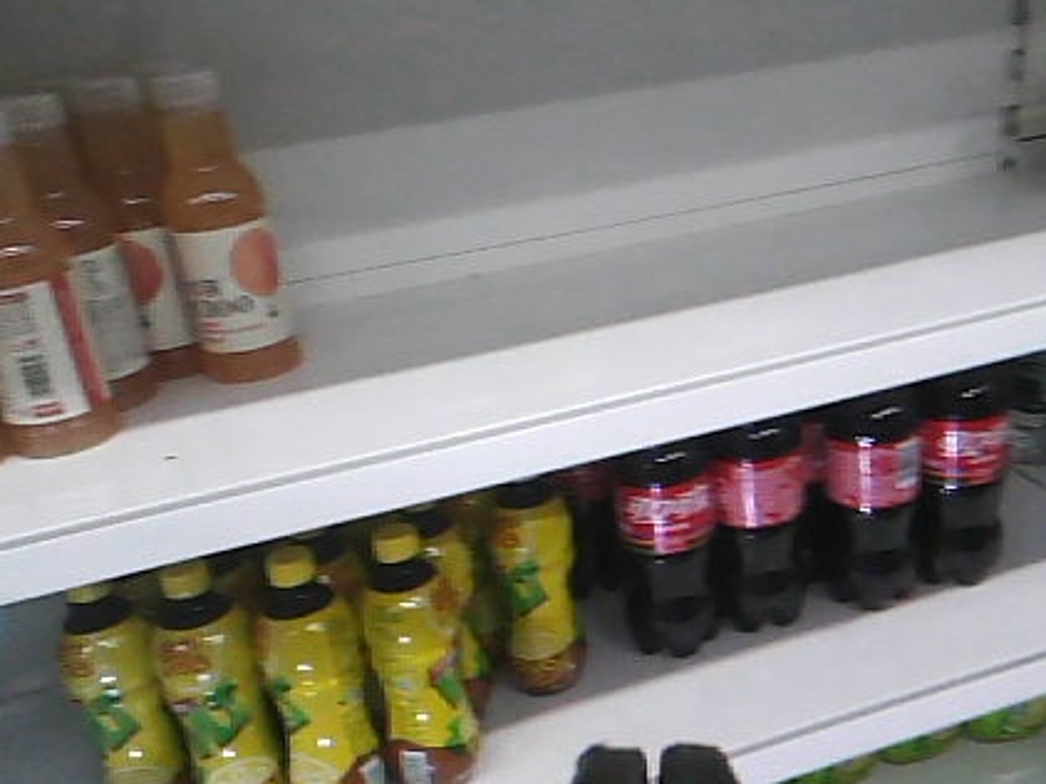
Question: Which side is the red label on compared to the coke in the image, right or left?
Answer: Left

Question: Is the red label skinnier than 3.5 centimetres?
Answer: No

